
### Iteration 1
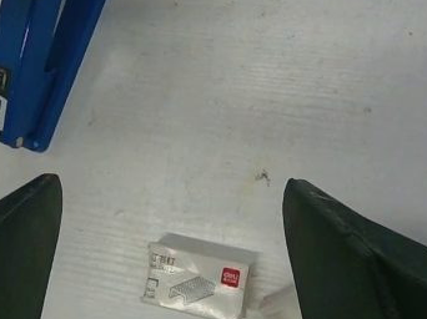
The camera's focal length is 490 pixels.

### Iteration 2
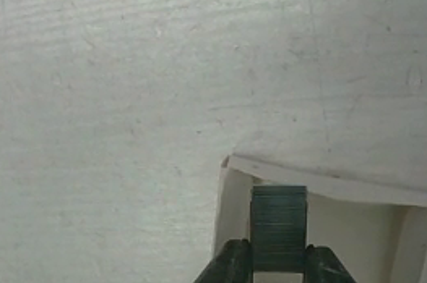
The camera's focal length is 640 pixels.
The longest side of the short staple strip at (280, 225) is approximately 2.1 cm.
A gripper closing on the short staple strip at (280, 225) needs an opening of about 1.3 cm.
